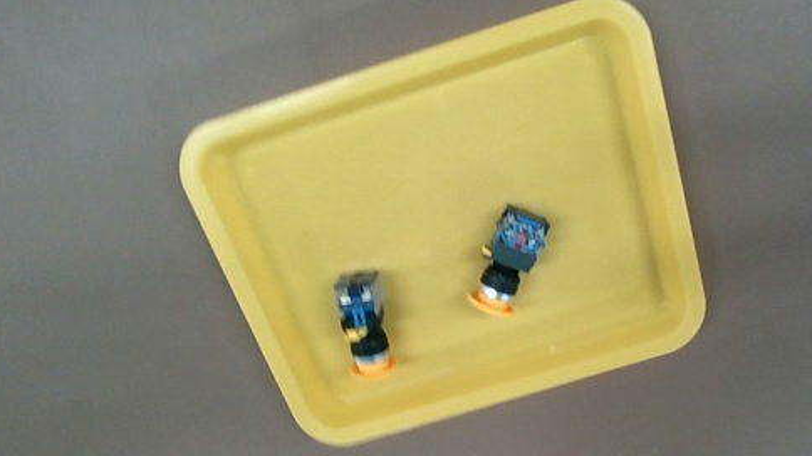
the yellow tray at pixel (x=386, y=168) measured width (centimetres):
33.3
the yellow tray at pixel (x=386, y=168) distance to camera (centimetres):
47.9
